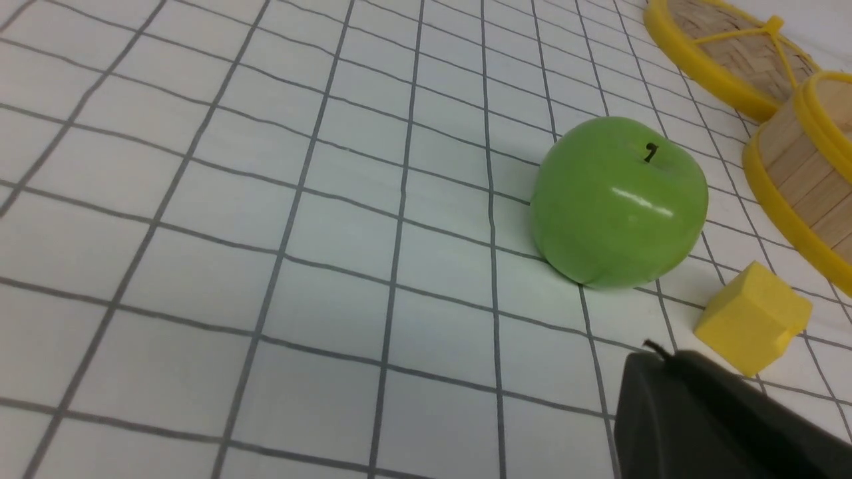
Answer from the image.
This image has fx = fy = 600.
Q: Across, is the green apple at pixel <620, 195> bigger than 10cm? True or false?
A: False.
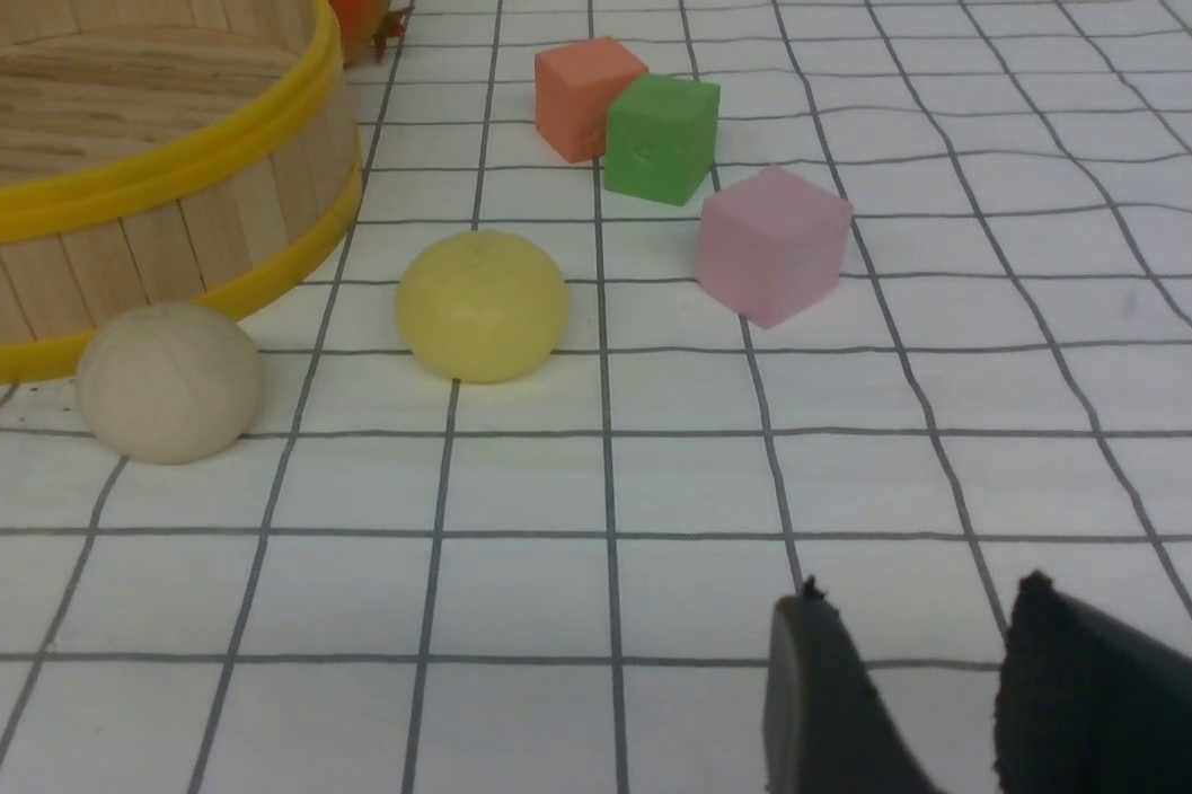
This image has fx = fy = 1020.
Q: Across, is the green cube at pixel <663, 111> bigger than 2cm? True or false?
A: True.
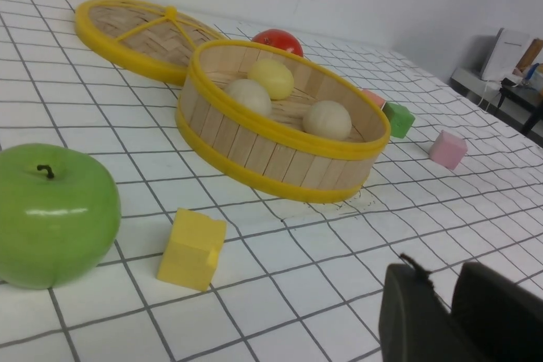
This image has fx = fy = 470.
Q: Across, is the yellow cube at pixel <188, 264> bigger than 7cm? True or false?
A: False.
